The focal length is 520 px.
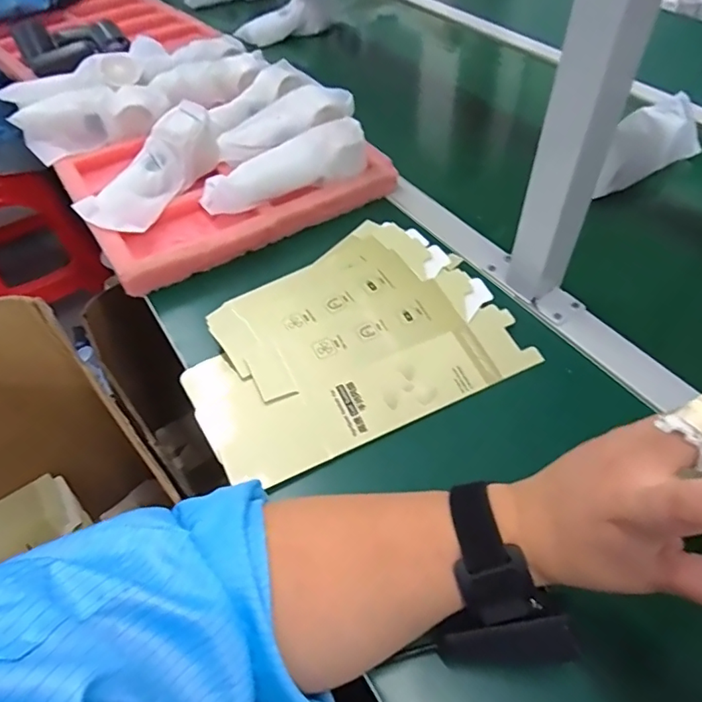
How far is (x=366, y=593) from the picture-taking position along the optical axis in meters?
0.274

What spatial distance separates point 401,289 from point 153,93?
47.8cm

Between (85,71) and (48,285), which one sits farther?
(48,285)

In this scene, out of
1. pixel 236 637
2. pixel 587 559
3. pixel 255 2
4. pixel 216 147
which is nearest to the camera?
pixel 587 559

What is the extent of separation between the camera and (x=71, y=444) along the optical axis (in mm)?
990

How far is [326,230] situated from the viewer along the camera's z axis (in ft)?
1.948

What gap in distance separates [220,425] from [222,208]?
306 millimetres

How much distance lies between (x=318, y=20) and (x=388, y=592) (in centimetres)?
101.6

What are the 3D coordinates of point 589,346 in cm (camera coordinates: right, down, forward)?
(21.6, -0.4, 47.0)

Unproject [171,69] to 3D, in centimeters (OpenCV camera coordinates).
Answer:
(-24.3, -38.1, 70.5)

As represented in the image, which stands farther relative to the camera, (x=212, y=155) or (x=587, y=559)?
(x=212, y=155)

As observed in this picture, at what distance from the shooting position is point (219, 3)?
1.099 meters

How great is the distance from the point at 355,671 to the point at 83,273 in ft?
4.434

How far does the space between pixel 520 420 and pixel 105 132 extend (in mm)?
615

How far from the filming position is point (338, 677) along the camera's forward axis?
0.296 meters

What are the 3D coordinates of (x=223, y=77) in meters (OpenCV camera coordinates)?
(-0.175, -0.375, 0.715)

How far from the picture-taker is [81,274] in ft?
4.492

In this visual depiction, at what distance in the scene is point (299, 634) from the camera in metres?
0.283

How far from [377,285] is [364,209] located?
16.1 centimetres

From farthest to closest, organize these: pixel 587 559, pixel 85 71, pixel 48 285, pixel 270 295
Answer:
1. pixel 48 285
2. pixel 85 71
3. pixel 270 295
4. pixel 587 559

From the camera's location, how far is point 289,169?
1.818 feet

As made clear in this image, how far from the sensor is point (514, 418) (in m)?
0.431

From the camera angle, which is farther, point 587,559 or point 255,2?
point 255,2
